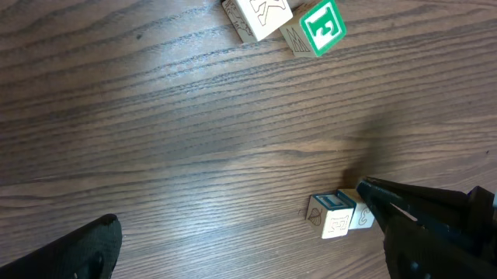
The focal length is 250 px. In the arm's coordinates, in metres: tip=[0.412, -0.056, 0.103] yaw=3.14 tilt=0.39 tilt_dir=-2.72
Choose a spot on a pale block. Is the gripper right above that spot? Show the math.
Pale block: pixel (363, 218)
Going straight down, the gripper lands at: (197, 143)
Offset right in the image: about 0.152 m
Offset up in the image: about -0.085 m
Image right, in the arm's axes = (cos(yaw), sin(yaw)) = (cos(3.14), sin(3.14)) = (-1.000, 0.002)
Image up, in the arm's axes = (-sin(yaw), cos(yaw)) = (-0.002, -1.000)
Move = offset right * image right + offset up * image up = 0.152 * (-1.000, 0.002) + (-0.085) * (-0.002, -1.000) = (-0.152, 0.085) m
Target = tip + move = (0.412, -0.056) + (-0.152, 0.085) = (0.260, 0.029) m
Length of the move = sqrt((-0.152)^2 + 0.085^2) = 0.174 m
Lined up (within 0.02 m)? 0.174 >= 0.02, so no
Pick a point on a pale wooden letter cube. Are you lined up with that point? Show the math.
Pale wooden letter cube: pixel (330, 211)
Going straight down, the gripper lands at: (197, 143)
Offset right in the image: about 0.111 m
Offset up in the image: about -0.068 m
Image right, in the arm's axes = (cos(yaw), sin(yaw)) = (cos(3.14), sin(3.14)) = (-1.000, 0.002)
Image up, in the arm's axes = (-sin(yaw), cos(yaw)) = (-0.002, -1.000)
Move = offset right * image right + offset up * image up = 0.111 * (-1.000, 0.002) + (-0.068) * (-0.002, -1.000) = (-0.111, 0.068) m
Target = tip + move = (0.412, -0.056) + (-0.111, 0.068) = (0.301, 0.012) m
Length of the move = sqrt((-0.111)^2 + 0.068^2) = 0.130 m
Lined up (within 0.02 m)? 0.130 >= 0.02, so no
